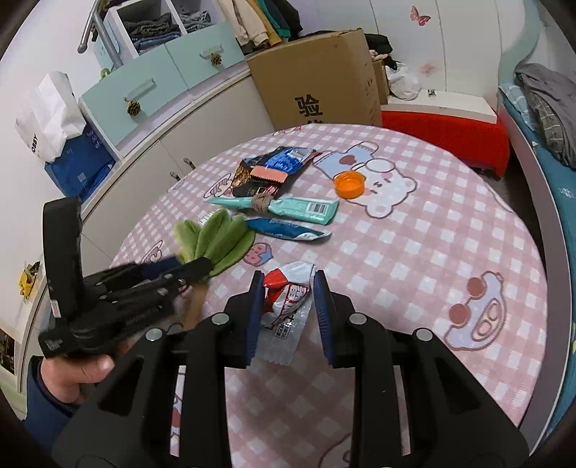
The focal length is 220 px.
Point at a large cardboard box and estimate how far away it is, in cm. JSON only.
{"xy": [316, 78], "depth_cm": 69.8}
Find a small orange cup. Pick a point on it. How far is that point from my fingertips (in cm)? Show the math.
Where the fingertips would meet: pixel (291, 283), depth ≈ 12.9 cm
Small orange cup: pixel (349, 182), depth ≈ 21.4 cm
Forward = object depth - fingertip depth = 21.4 - 12.9 = 8.5 cm
Right of the fingertips ≈ 5.8 cm
Down from the fingertips ≈ -7.6 cm
Distance = √(forward² + right² + down²) = √(8.5² + 5.8² + (-7.6)²) = 12.8 cm
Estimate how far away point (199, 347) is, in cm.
6.0
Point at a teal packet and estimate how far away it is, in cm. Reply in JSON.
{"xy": [313, 210], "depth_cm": 20.8}
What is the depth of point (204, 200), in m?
0.31
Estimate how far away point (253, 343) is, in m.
0.07
